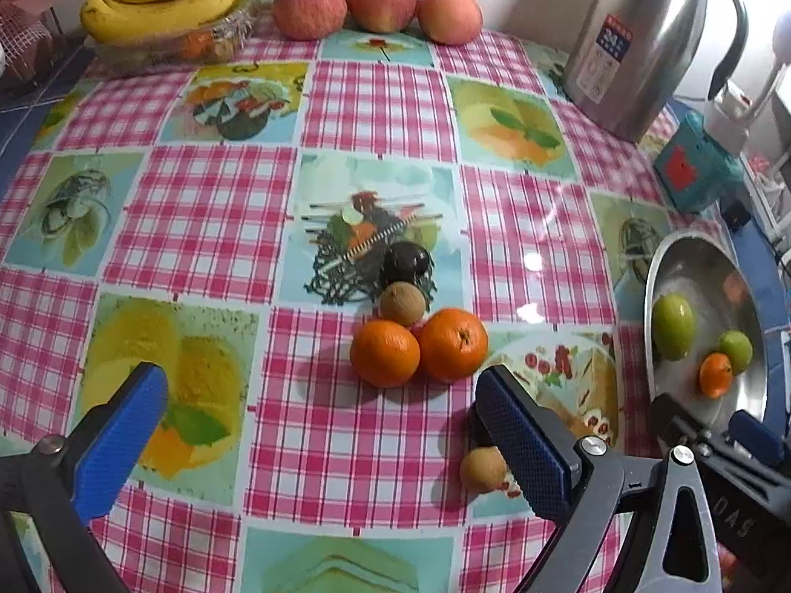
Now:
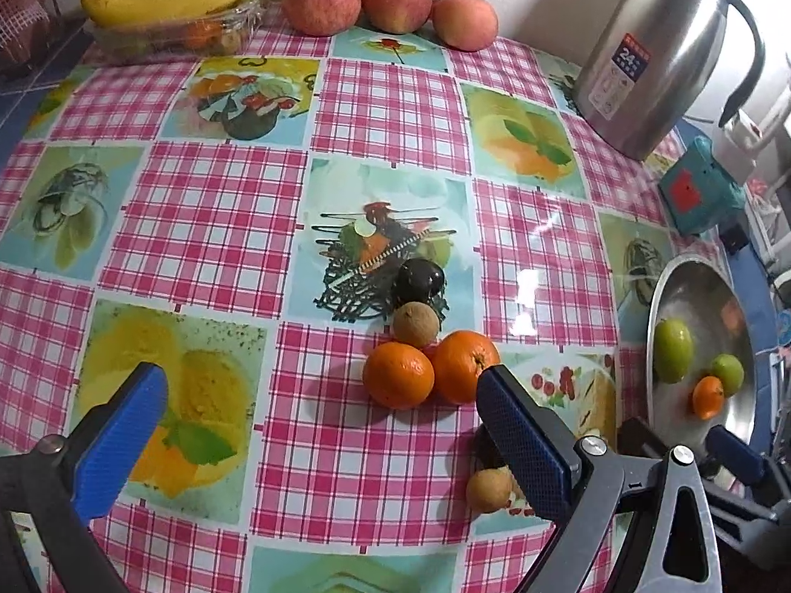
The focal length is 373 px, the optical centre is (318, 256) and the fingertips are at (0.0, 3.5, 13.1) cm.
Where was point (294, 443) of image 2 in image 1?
[286, 424]
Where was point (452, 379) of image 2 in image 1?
[439, 356]
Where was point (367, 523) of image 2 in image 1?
[360, 504]
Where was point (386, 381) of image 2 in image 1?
[372, 359]
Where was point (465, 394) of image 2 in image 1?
[453, 370]
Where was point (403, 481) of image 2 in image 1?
[396, 461]
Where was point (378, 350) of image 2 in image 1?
[365, 330]
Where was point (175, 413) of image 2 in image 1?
[172, 398]
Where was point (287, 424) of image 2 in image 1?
[279, 405]
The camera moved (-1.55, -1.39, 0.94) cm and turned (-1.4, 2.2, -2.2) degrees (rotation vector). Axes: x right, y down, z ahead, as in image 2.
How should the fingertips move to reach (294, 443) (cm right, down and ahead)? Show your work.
Match in image 1: (286, 424)
Lens distortion: too large to triangulate
Depth ≈ 18.0 cm
Right of the camera ≈ -1.3 cm
Down from the camera ≈ 10.0 cm
From the fingertips = (right, down, depth) - fingertips = (-1.3, 10.0, 18.0) - (0.0, 3.5, 13.1) = (-1.3, 6.5, 4.9) cm
Is that point where the fingertips would close? no
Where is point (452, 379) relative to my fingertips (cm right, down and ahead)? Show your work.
Match in image 1: (439, 356)
Lens distortion: too large to triangulate
Depth ≈ 17.2 cm
Right of the camera ≈ 6.7 cm
Down from the camera ≈ 6.2 cm
From the fingertips = (right, down, depth) - fingertips = (6.7, 6.2, 17.2) - (0.0, 3.5, 13.1) = (6.7, 2.7, 4.1) cm
Is that point where the fingertips would close? no
